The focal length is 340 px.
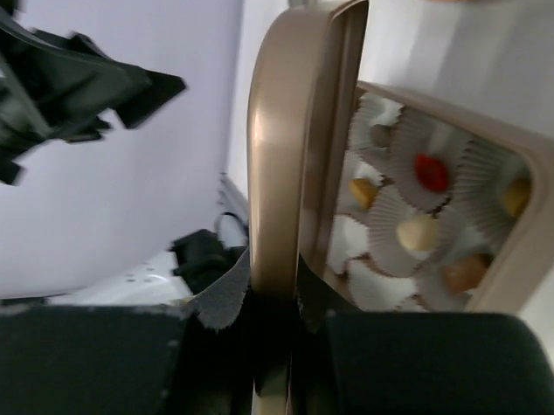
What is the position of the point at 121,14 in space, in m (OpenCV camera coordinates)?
(-0.278, -0.344, 0.605)

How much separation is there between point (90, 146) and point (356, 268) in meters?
0.597

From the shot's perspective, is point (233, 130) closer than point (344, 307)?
No

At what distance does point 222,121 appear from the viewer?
0.759m

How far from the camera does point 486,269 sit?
0.710ft

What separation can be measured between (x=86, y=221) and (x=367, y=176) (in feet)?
2.114

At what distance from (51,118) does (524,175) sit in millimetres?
319

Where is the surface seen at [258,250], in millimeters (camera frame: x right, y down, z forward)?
(-4, 10, 81)

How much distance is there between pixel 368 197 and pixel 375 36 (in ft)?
0.512

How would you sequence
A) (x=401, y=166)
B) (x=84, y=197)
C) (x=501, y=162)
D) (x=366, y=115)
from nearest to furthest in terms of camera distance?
(x=501, y=162)
(x=401, y=166)
(x=366, y=115)
(x=84, y=197)

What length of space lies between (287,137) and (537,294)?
214 mm

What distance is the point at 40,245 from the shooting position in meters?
0.722

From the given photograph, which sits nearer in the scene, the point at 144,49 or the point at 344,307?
the point at 344,307

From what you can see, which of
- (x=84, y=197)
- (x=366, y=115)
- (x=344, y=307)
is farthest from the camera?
(x=84, y=197)

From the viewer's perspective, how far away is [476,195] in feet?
0.717

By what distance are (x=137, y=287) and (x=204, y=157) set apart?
38.4 centimetres

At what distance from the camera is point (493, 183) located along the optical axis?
215 millimetres

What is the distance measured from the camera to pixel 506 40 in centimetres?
21.7

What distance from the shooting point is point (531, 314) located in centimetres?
20.5

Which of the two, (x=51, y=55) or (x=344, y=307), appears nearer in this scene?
(x=344, y=307)

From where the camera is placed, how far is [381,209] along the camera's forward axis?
11.43 inches

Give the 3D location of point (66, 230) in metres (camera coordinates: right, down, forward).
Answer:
(-0.450, 0.049, 0.729)

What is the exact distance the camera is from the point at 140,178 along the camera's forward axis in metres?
0.744
